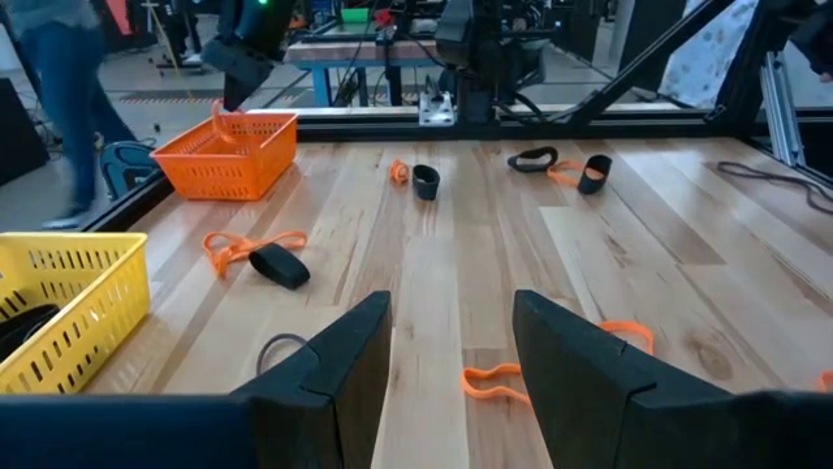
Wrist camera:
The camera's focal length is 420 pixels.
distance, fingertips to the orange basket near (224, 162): 0.393 m
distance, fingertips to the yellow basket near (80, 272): 0.318 m
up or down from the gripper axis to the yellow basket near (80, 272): down
